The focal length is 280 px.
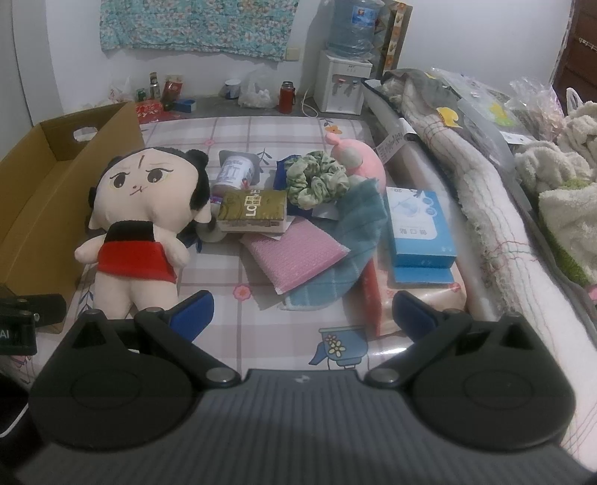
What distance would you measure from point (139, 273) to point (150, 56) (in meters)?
1.79

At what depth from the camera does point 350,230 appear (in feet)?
1.00

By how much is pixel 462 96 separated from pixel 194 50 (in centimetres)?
160.4

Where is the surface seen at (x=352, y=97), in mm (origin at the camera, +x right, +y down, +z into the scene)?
(301, -813, 1564)

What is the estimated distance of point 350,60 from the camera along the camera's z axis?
1379mm

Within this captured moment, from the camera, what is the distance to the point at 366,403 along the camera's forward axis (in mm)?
47

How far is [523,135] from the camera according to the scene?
415 mm

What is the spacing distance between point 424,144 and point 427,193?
0.12 meters

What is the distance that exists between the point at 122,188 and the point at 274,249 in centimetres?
18.8

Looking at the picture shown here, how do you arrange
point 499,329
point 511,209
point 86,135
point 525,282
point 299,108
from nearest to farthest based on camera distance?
point 499,329, point 525,282, point 511,209, point 86,135, point 299,108

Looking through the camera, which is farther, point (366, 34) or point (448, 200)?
point (366, 34)

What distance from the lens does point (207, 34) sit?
1320 mm

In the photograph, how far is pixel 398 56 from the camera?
1421mm

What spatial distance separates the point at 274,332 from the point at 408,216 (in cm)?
19.6

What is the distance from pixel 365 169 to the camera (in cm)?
36.8

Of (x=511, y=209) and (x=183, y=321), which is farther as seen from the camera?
(x=511, y=209)

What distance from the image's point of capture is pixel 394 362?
61mm

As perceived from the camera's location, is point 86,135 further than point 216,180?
Yes

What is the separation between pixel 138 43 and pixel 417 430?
1.99 meters

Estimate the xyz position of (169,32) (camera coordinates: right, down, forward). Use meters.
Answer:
(-0.813, -1.206, 1.240)

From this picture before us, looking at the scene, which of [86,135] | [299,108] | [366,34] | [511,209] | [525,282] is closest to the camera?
[525,282]

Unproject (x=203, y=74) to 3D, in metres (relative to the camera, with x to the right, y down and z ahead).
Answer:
(-0.643, -1.010, 1.532)

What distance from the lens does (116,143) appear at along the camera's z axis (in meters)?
0.37
